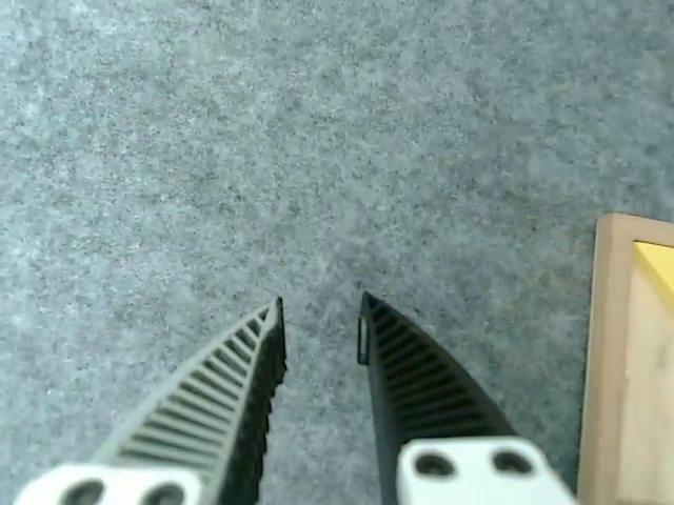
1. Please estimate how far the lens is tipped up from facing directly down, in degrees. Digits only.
9
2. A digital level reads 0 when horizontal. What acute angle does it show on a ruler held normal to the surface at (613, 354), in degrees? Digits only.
79
